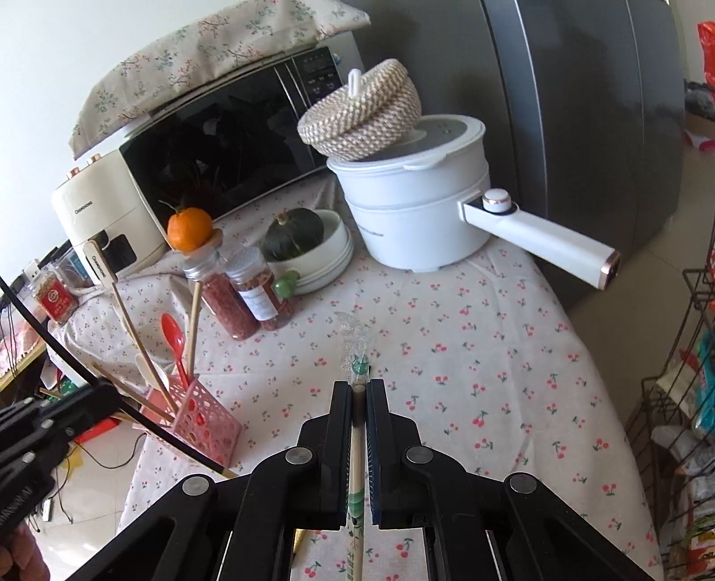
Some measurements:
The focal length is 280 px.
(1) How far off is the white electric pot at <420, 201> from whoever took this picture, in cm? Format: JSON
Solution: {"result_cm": 39.9}
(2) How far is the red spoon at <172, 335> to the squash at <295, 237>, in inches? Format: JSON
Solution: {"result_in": 10.0}
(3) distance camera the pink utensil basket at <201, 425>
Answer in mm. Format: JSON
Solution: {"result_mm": 316}
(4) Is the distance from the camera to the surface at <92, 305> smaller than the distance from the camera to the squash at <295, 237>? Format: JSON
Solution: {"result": false}
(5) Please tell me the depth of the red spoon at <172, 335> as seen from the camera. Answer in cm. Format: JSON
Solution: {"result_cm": 31.1}
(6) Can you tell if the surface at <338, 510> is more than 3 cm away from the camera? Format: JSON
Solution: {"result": true}
